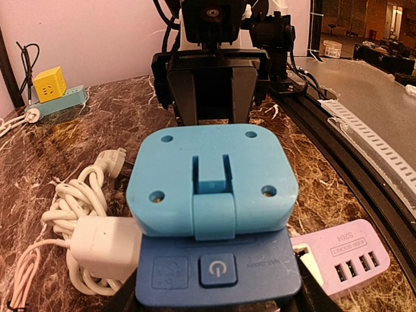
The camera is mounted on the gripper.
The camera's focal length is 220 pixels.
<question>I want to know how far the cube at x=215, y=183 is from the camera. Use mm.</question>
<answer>~81 millimeters</answer>
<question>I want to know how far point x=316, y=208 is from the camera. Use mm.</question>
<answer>~191 millimeters</answer>
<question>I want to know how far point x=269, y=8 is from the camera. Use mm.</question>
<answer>~334 millimeters</answer>
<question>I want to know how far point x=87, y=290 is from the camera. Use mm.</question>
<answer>~129 millimeters</answer>
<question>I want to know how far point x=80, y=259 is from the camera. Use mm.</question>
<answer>~94 millimeters</answer>
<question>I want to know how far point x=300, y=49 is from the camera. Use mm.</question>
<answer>~637 millimeters</answer>
